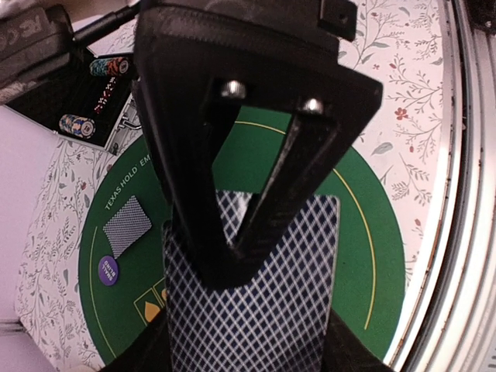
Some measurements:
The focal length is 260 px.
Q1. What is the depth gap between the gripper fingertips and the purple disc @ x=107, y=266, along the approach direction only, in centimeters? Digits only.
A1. 20.2

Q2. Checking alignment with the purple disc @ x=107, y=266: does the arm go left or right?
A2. left

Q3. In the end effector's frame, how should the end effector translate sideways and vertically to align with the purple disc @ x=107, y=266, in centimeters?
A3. 21.5 to the left, 18.3 down

